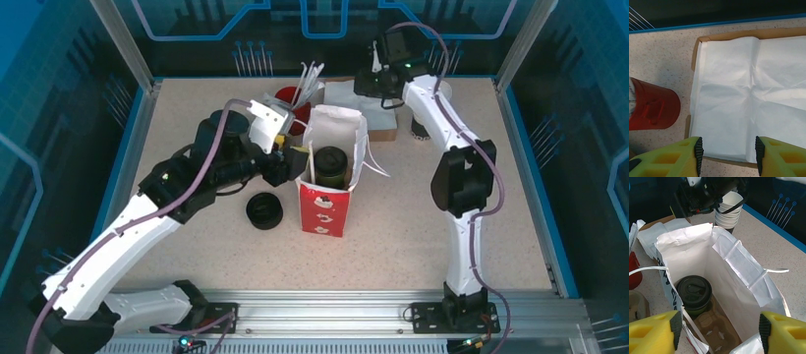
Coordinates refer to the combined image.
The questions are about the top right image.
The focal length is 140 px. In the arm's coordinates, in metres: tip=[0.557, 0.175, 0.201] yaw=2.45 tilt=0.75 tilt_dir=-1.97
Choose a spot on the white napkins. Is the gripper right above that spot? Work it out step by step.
White napkins: pixel (755, 92)
Going straight down, the gripper lands at: (751, 134)
Gap right in the picture ≈ 0.009 m
Gap up in the picture ≈ 0.063 m
Picture right, in the arm's axes = (cos(yaw), sin(yaw)) = (cos(2.45), sin(2.45)) = (-0.770, 0.638)
Picture up, in the arm's axes = (-sin(yaw), cos(yaw)) = (-0.638, -0.770)
Move = gap right × picture right + gap up × picture up = 0.009 × (-0.770, 0.638) + 0.063 × (-0.638, -0.770) = (-0.047, -0.043) m
New position = tip + move = (0.557, 0.175) + (-0.047, -0.043) = (0.510, 0.132) m
Length of the move = √((-0.047)² + (-0.043)²) = 0.064 m
Lined up (within 0.02 m)? 0.064 ≥ 0.02, so no
